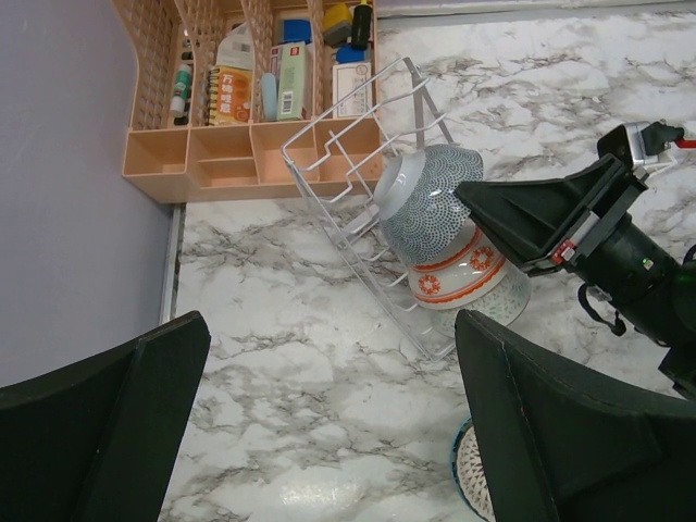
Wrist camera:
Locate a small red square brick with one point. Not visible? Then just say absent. absent
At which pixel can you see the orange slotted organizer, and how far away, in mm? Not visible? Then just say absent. <218, 141>, 559 millimeters
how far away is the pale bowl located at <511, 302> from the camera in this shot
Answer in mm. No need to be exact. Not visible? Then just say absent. Somewhere near 411 millimeters.
